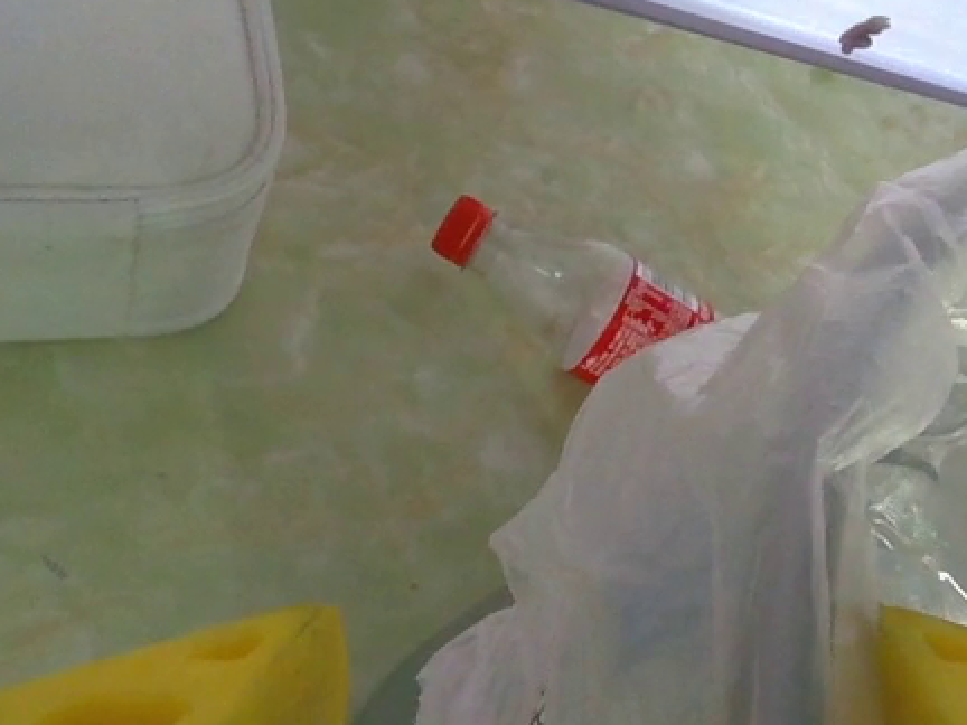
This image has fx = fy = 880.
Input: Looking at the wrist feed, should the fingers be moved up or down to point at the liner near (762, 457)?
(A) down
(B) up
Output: B
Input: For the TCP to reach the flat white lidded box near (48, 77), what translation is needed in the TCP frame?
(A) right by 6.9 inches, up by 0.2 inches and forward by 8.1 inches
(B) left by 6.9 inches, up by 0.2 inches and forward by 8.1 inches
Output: B
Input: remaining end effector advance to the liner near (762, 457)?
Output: 0.3 inches
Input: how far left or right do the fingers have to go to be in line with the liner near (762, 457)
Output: right by 0.7 inches
